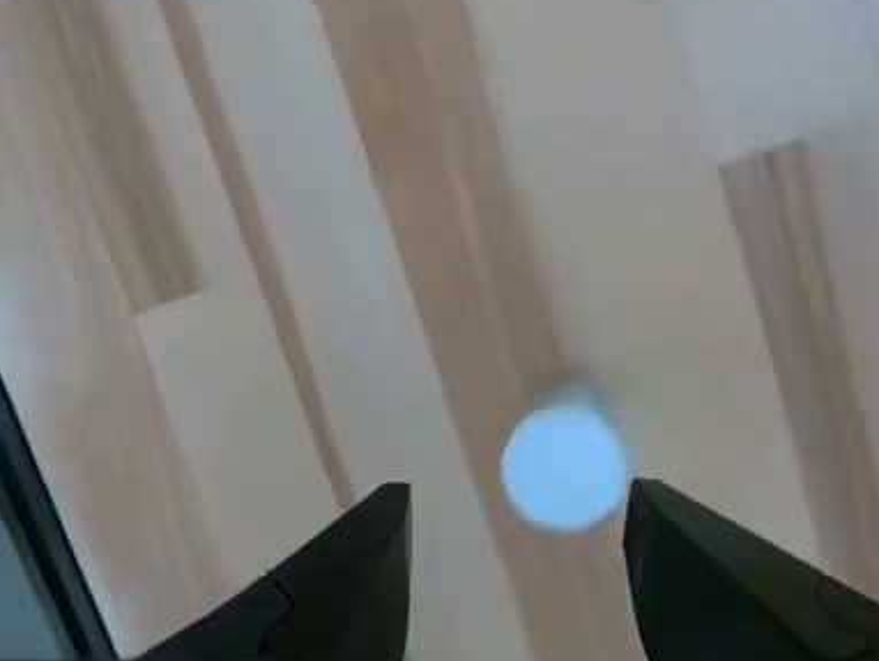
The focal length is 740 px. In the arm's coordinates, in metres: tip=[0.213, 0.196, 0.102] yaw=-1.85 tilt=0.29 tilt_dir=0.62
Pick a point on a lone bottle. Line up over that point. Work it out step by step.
Lone bottle: pixel (564, 466)
Going straight down, the gripper lands at: (554, 435)
Error right in the image: about 0.003 m
Error up in the image: about -0.006 m
Image right, in the arm's axes = (cos(yaw), sin(yaw)) = (cos(-1.85), sin(-1.85)) = (-0.276, -0.961)
Image up, in the arm's axes = (-sin(yaw), cos(yaw)) = (0.961, -0.276)
Move = error right * image right + error up * image up = 0.003 * (-0.276, -0.961) + (-0.006) * (0.961, -0.276) = (-0.007, -0.001) m
Goal = tip + move = (0.213, 0.196) + (-0.007, -0.001) = (0.206, 0.195) m
Length of the move = sqrt((-0.007)^2 + (-0.001)^2) = 0.007 m
Lined up before moving (within 0.02 m)? 0.007 < 0.02, so yes
